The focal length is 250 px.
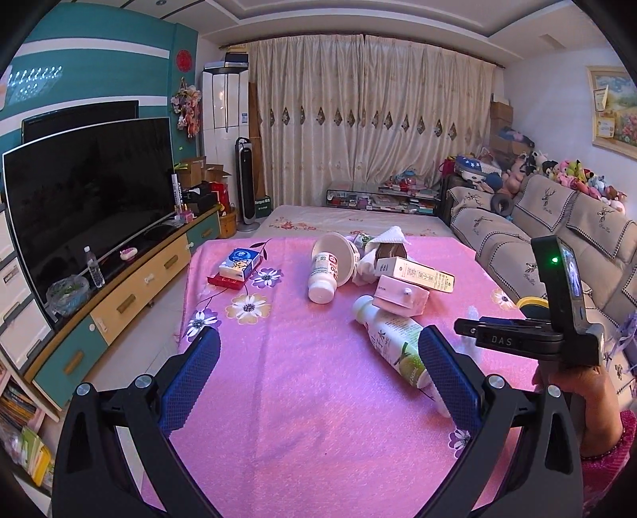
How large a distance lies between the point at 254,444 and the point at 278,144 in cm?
292.9

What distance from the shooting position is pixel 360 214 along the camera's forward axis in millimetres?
2363

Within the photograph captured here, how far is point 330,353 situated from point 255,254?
0.253 meters

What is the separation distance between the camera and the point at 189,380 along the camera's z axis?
7.6 cm

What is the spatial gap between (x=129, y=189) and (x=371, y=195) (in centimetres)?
234.5

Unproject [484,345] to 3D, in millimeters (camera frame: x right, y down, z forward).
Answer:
(147, 72, 168)

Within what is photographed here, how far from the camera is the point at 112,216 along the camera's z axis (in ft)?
3.831

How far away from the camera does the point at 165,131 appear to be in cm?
147.9

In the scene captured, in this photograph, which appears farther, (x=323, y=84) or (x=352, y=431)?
(x=323, y=84)

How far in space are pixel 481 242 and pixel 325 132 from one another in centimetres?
205.0

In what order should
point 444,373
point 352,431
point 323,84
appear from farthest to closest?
1. point 323,84
2. point 352,431
3. point 444,373

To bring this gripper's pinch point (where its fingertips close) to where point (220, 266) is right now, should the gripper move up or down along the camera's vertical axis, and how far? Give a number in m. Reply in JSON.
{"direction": "up", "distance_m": 0.027}

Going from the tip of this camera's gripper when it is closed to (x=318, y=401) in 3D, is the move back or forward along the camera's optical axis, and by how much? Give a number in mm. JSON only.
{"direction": "forward", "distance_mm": 107}

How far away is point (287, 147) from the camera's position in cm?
264.5

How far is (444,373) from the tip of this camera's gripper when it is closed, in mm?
72

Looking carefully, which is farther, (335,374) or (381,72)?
(381,72)

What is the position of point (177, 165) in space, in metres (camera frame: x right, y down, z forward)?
(-1.220, -0.856, 1.783)

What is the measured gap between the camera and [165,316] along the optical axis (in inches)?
50.76

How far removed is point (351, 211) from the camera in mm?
2476

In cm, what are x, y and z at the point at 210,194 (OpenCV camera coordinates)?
(-96.0, -62.3, 203.0)

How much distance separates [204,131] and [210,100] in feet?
1.111

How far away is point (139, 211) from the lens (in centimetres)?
142.6

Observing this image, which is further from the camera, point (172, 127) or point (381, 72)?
point (381, 72)

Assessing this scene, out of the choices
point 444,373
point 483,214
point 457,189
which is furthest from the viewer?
point 457,189

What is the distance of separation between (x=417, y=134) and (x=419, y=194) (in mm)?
722

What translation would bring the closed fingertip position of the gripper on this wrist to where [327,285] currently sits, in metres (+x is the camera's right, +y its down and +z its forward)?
(0.017, 0.000, 0.237)

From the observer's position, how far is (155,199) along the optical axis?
61.83 inches
